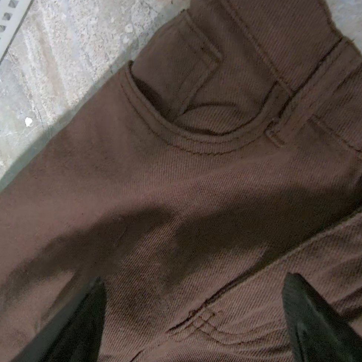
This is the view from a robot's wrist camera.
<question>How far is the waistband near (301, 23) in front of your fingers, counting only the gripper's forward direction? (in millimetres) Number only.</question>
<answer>66</answer>
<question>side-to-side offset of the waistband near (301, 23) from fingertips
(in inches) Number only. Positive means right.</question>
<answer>2.1</answer>
